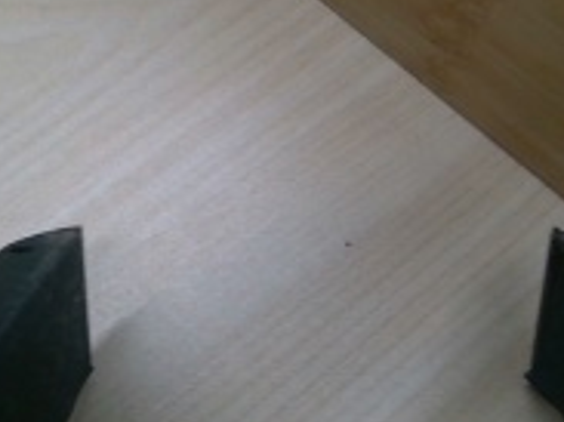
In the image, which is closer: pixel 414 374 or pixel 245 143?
pixel 414 374

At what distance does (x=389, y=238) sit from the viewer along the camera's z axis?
0.388 feet

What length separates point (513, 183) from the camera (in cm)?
12.5

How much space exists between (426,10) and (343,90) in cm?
2.2

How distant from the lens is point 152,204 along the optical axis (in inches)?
4.73

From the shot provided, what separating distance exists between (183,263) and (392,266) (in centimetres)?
3.6

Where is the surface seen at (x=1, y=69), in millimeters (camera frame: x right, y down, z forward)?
(-57, -29, 135)

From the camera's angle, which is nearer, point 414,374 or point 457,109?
point 414,374

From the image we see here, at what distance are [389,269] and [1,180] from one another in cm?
7.2

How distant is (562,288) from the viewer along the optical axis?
0.285ft

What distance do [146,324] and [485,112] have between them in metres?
0.073

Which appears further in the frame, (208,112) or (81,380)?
(208,112)

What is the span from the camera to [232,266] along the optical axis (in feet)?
0.376

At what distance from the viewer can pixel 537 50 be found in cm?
11.0

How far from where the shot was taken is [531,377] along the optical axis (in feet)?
0.348

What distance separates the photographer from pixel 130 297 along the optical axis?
11.1cm

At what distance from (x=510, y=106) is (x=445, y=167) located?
1.6 centimetres

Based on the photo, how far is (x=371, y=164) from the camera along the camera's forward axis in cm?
12.6

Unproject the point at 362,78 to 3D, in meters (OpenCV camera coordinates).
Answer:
(0.016, -0.027, 0.137)

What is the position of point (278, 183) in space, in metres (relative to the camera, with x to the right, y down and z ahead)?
(-0.001, -0.005, 0.123)

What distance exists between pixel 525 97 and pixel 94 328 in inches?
3.27
